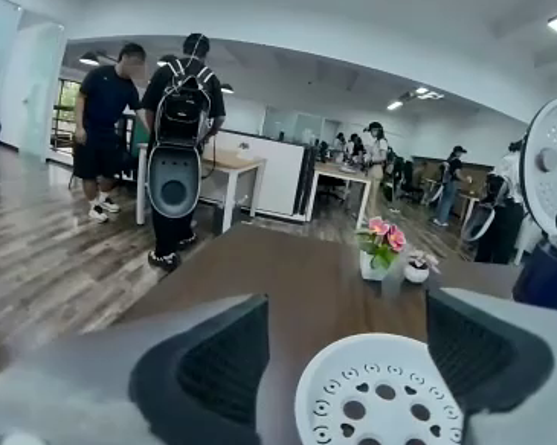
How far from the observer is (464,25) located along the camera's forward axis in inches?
65.68

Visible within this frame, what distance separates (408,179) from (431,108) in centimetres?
185.2

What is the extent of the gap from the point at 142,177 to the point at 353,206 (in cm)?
303.4

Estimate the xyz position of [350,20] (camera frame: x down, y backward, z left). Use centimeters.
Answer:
(-243.3, -204.9, -71.6)

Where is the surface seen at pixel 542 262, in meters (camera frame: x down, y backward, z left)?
(0.076, -0.184, -0.339)

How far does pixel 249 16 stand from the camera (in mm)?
2261

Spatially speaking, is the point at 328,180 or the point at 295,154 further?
the point at 328,180

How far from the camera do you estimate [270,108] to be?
500.9 cm

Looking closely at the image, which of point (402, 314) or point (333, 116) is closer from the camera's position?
point (402, 314)

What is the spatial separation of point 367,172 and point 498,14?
2970 millimetres

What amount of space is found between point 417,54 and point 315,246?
2935 millimetres

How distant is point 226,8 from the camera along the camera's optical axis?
7.457 ft

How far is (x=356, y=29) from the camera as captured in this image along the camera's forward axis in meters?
2.074

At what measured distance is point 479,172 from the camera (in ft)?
10.938

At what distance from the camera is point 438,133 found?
4360mm

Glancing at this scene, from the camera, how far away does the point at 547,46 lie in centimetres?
116.1

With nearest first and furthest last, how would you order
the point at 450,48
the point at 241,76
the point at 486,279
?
the point at 486,279 < the point at 450,48 < the point at 241,76

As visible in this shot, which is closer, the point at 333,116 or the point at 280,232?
the point at 280,232

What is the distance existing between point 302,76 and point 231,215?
429.3cm

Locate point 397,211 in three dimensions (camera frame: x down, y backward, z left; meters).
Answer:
(-0.176, -4.266, -2.377)

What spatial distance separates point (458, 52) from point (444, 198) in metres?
2.554

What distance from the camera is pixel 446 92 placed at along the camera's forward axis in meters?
2.080

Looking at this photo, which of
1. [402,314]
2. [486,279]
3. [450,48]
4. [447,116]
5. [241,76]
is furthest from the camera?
[241,76]
